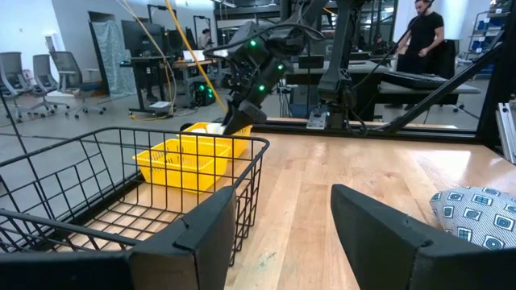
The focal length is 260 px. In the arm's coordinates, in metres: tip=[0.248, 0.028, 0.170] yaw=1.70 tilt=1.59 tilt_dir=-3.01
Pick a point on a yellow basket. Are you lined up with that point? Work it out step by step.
Yellow basket: at (212, 164)
Going straight down, the gripper lands: below the picture
Error right in the picture ≈ -0.104 m
Error up in the picture ≈ 0.352 m
Picture right, in the arm's axes = (cos(yaw), sin(yaw)) = (cos(1.70), sin(1.70)) = (-0.129, 0.992)
Picture up, in the arm's axes = (-sin(yaw), cos(yaw)) = (-0.992, -0.129)
Move = error right × picture right + error up × picture up = -0.104 × (-0.129, 0.992) + 0.352 × (-0.992, -0.129) = (-0.336, -0.149) m
New position = tip + move = (0.248, 0.028) + (-0.336, -0.149) = (-0.088, -0.121) m
Length of the move = √((-0.336)² + (-0.149)²) = 0.368 m
Lined up (within 0.02 m)? 0.368 ≥ 0.02, so no
